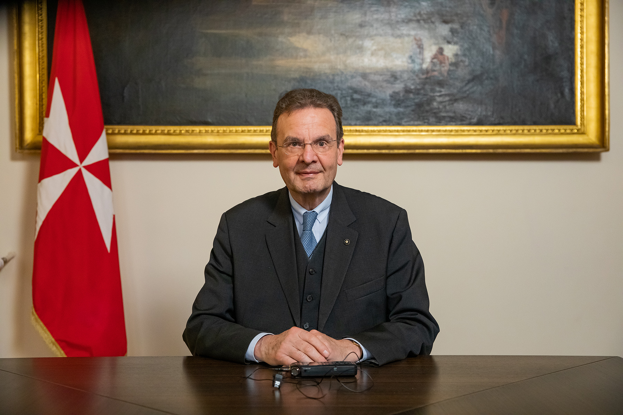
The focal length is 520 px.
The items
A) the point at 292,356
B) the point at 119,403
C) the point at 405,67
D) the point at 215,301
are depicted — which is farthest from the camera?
the point at 405,67

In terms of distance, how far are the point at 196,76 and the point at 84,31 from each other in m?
0.73

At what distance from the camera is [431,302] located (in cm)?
346

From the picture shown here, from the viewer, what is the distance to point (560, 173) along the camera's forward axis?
134 inches

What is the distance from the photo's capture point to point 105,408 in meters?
1.30

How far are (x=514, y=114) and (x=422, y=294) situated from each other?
178cm

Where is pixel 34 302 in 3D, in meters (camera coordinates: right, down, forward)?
(-1.67, 0.57, 3.14)

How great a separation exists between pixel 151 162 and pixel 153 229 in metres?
0.45

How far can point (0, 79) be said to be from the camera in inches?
137

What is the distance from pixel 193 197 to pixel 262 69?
0.96 m

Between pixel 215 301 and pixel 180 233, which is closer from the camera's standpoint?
pixel 215 301

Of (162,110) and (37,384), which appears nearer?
(37,384)

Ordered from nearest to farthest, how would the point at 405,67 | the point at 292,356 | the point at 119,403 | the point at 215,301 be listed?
1. the point at 119,403
2. the point at 292,356
3. the point at 215,301
4. the point at 405,67

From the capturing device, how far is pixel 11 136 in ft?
11.4

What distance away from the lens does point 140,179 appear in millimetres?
3488

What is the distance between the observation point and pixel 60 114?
321 centimetres

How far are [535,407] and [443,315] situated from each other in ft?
7.20

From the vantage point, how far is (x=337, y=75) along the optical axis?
3.37 metres

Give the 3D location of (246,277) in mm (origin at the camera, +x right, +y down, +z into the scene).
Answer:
(-276, 298, 2209)

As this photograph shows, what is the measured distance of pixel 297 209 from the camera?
93.1 inches

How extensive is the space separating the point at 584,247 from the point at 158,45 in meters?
3.08

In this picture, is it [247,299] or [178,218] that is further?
[178,218]

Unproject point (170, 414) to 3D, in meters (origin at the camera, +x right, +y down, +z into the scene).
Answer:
(-0.34, 0.50, 1.25)
